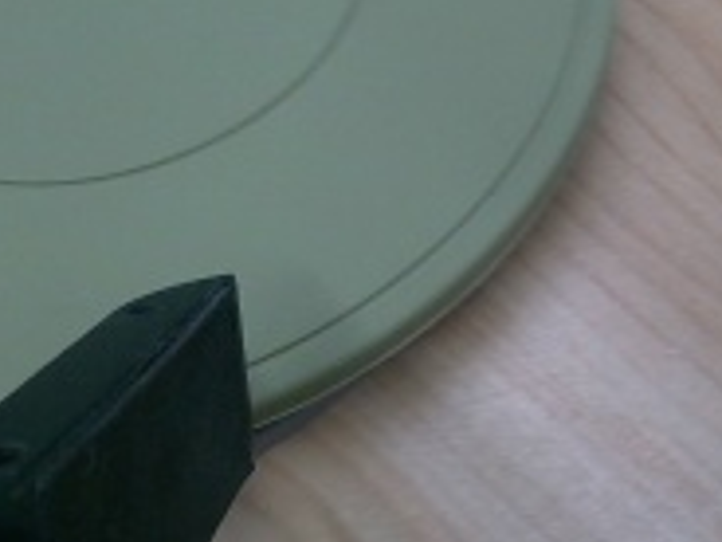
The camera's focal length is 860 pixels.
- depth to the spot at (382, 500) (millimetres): 112
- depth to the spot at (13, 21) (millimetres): 126
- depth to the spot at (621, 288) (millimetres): 120
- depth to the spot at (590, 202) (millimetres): 127
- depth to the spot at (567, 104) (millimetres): 102
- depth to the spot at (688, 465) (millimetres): 106
